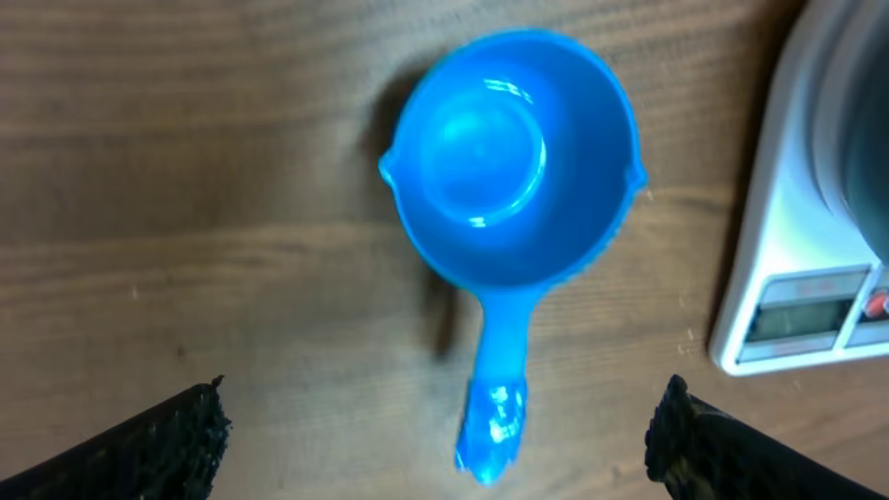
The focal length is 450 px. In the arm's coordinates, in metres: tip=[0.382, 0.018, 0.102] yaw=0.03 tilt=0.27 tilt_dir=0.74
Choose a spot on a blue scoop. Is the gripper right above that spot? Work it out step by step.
Blue scoop: pixel (510, 167)
Going straight down, the gripper lands at: (393, 258)
Gap right in the image ≈ 0.051 m
Gap up in the image ≈ 0.040 m
Image right, in the arm's axes = (cos(yaw), sin(yaw)) = (cos(0.03), sin(0.03)) = (1.000, 0.030)
Image up, in the arm's axes = (-sin(yaw), cos(yaw)) = (-0.030, 1.000)
Move = gap right × image right + gap up × image up = 0.051 × (1.000, 0.030) + 0.040 × (-0.030, 1.000) = (0.050, 0.042) m
New position = tip + move = (0.382, 0.018) + (0.050, 0.042) = (0.432, 0.060) m
Length of the move = √(0.050² + 0.042²) = 0.065 m
Lined up (within 0.02 m)? 0.065 ≥ 0.02, so no
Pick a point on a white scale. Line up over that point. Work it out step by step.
White scale: pixel (803, 318)
Going straight down, the gripper lands at: (393, 258)
Gap right in the image ≈ 0.217 m
Gap up in the image ≈ -0.041 m
Image right, in the arm's axes = (cos(yaw), sin(yaw)) = (cos(0.03), sin(0.03)) = (1.000, 0.030)
Image up, in the arm's axes = (-sin(yaw), cos(yaw)) = (-0.030, 1.000)
Move = gap right × image right + gap up × image up = 0.217 × (1.000, 0.030) + (-0.041) × (-0.030, 1.000) = (0.218, -0.034) m
New position = tip + move = (0.382, 0.018) + (0.218, -0.034) = (0.600, -0.016) m
Length of the move = √(0.218² + (-0.034)²) = 0.221 m
Lined up before the move (within 0.02 m)? 0.221 ≥ 0.02, so no
